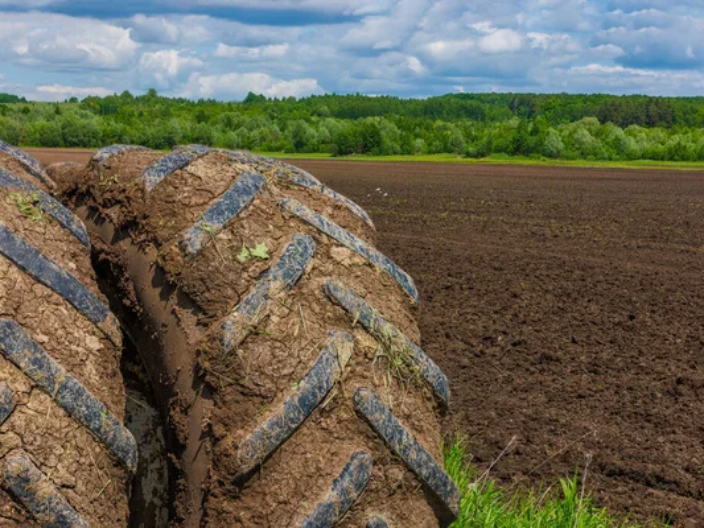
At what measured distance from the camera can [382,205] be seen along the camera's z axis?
21559 mm

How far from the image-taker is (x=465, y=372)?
7514 mm

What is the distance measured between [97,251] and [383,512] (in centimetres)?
101

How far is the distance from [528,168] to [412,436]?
40.7 meters

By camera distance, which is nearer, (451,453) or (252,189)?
(252,189)

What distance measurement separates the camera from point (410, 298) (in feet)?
8.13

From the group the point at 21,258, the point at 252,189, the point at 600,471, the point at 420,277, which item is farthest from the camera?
the point at 420,277

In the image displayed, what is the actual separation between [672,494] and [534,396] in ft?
5.30

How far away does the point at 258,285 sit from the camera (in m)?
2.21

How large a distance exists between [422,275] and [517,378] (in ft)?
13.8

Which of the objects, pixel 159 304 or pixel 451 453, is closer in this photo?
pixel 159 304

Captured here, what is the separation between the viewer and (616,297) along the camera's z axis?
34.1ft

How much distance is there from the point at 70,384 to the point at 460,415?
481 cm

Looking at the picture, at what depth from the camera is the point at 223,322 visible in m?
2.15

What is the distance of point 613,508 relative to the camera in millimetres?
5197

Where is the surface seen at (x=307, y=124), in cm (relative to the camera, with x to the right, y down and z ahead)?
(-333, -1033, 6715)

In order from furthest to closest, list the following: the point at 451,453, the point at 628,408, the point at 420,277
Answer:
the point at 420,277 → the point at 628,408 → the point at 451,453

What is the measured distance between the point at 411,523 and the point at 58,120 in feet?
196

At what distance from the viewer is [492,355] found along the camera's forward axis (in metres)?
7.99

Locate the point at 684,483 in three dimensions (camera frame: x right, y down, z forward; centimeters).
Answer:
(204, 135, 560)

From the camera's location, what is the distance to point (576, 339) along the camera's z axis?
27.8 ft

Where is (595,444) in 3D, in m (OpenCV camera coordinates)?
(1.63, 1.21, 6.10)

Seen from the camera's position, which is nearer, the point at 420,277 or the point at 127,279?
the point at 127,279
